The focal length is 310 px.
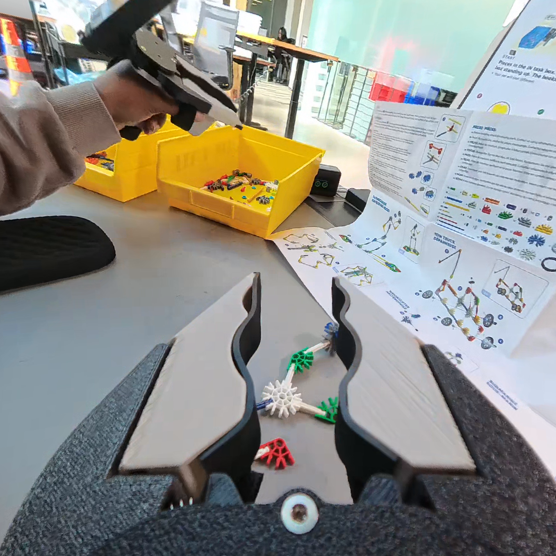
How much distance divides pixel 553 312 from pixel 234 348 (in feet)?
1.33

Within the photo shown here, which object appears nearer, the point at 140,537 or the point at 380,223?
the point at 140,537

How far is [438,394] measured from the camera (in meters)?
0.07

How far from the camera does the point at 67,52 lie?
2187 millimetres

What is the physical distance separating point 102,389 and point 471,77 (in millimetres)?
600

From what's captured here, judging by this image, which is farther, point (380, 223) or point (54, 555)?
point (380, 223)

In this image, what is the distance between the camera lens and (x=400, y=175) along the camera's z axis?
1.689 ft

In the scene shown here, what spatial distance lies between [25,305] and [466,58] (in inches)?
187.50

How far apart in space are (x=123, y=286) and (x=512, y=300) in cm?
48.0

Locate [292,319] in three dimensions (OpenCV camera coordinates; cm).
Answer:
(2.0, 5.6, 39.2)

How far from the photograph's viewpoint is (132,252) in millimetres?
456

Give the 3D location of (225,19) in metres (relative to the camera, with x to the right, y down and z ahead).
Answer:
(-0.493, -2.534, 3.510)

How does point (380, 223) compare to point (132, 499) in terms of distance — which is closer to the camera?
point (132, 499)

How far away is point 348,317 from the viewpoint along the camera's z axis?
105 mm

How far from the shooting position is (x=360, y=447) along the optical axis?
65 mm

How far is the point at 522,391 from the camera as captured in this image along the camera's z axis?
33.9 centimetres

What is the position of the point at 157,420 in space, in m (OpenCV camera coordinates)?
(-0.027, 0.033, 0.070)

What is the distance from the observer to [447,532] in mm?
43

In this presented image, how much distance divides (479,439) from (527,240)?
0.40 meters

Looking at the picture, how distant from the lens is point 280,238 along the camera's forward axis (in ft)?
1.77

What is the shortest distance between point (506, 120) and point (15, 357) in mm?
569
